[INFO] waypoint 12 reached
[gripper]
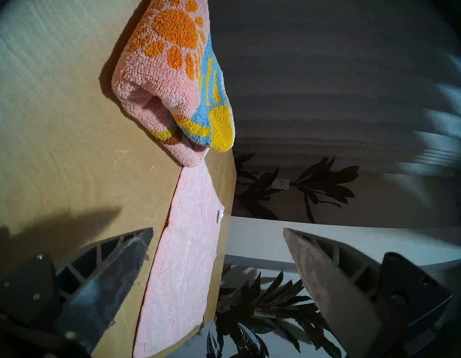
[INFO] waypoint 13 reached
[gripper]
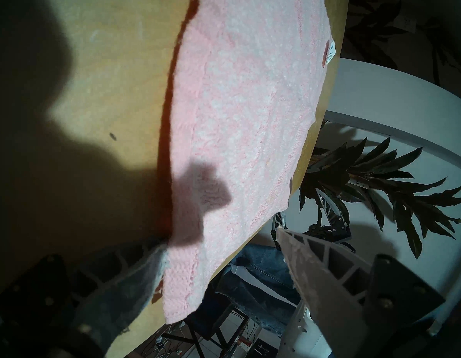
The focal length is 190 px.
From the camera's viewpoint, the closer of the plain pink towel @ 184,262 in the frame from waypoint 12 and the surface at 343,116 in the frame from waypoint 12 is the plain pink towel @ 184,262 in the frame from waypoint 12.
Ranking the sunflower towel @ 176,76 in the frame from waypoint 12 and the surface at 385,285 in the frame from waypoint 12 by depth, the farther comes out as the sunflower towel @ 176,76 in the frame from waypoint 12.
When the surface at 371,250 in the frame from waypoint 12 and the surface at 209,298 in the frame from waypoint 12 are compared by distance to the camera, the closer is the surface at 209,298 in the frame from waypoint 12.
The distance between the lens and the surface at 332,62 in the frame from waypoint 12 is 848 mm.
